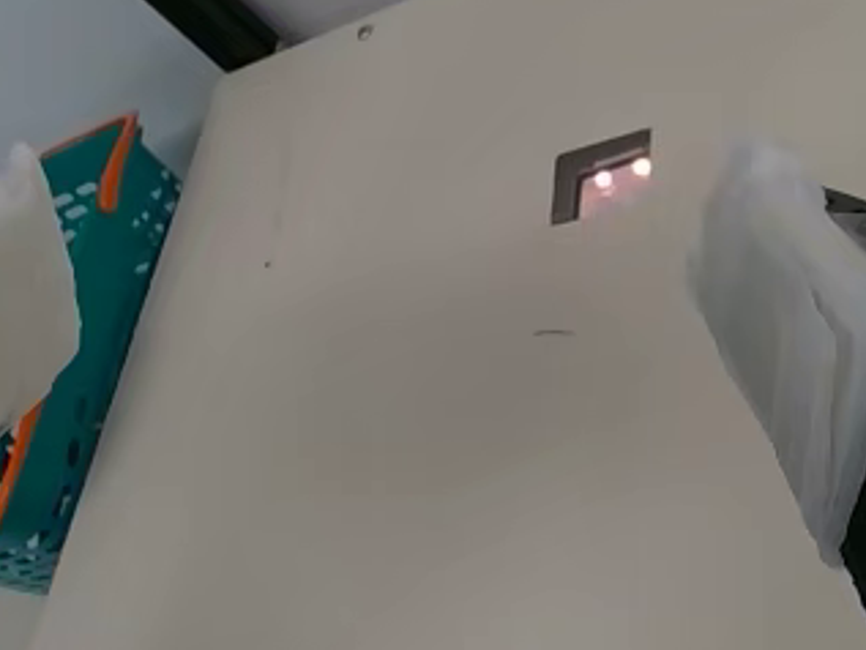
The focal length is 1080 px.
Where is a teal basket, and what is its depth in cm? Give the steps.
Position in the image: (113, 195)
Edges: (2, 583), (126, 119)
Apparent size = √((126 − 2)² + (583 − 119)²) = 480 px
True size ≈ 36.7 cm
Distance from the camera = focal length × true size / apparent size = 1080 × 36.7 / 480 = 82.6 cm
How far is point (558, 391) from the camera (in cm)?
54.8
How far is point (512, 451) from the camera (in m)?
0.55
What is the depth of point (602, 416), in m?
0.52
